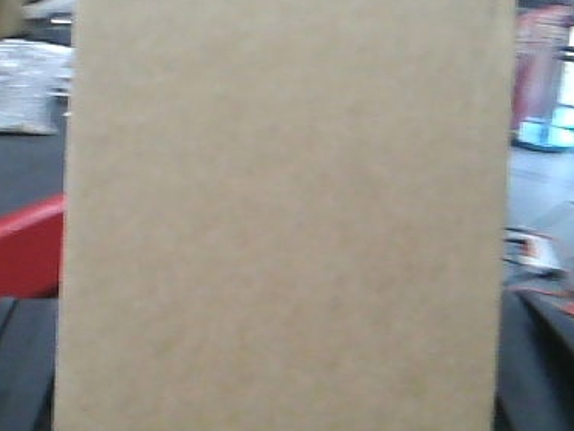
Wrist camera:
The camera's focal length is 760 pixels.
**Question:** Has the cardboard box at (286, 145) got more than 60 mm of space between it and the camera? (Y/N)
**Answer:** Y

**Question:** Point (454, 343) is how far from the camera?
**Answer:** 84 mm

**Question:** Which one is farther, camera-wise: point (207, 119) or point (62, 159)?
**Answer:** point (62, 159)

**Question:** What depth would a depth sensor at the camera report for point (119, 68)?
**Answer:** 79 mm

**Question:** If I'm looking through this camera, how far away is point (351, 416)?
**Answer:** 85 mm

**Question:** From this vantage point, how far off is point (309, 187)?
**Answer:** 82 mm

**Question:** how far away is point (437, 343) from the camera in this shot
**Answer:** 84 mm

